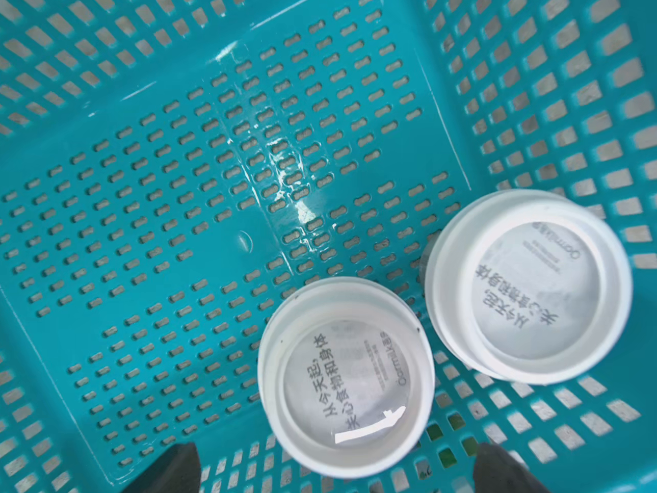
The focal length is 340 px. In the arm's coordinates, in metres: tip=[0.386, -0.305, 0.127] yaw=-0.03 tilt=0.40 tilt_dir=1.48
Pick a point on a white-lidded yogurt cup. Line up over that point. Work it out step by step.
White-lidded yogurt cup: at (346, 361)
Going straight down, the gripper lands at: (337, 392)
Offset right in the image ≈ 0.004 m
Offset up in the image ≈ 0.012 m
Image right, in the arm's axes = (cos(yaw), sin(yaw)) = (cos(-0.03), sin(-0.03)) = (1.000, -0.030)
Image up, in the arm's axes = (-sin(yaw), cos(yaw)) = (0.030, 1.000)
Move = offset right × image right + offset up × image up = 0.004 × (1.000, -0.030) + 0.012 × (0.030, 1.000) = (0.004, 0.012) m
Goal = tip + move = (0.386, -0.305) + (0.004, 0.012) = (0.390, -0.293) m
Length of the move = √(0.004² + 0.012²) = 0.013 m
Lined up already (within 0.02 m)? 0.013 < 0.02, so yes
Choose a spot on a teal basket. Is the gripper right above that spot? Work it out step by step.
Teal basket: at (166, 129)
Going straight down, the gripper lands at: (337, 392)
Offset right in the image ≈ -0.092 m
Offset up in the image ≈ 0.113 m
Image right, in the arm's axes = (cos(yaw), sin(yaw)) = (cos(-0.03), sin(-0.03)) = (1.000, -0.030)
Image up, in the arm's axes = (-sin(yaw), cos(yaw)) = (0.030, 1.000)
Move = offset right × image right + offset up × image up = -0.092 × (1.000, -0.030) + 0.113 × (0.030, 1.000) = (-0.089, 0.116) m
Goal = tip + move = (0.386, -0.305) + (-0.089, 0.116) = (0.297, -0.189) m
Length of the move = √((-0.089)² + 0.116²) = 0.146 m
Lined up (within 0.02 m)? 0.146 ≥ 0.02, so no
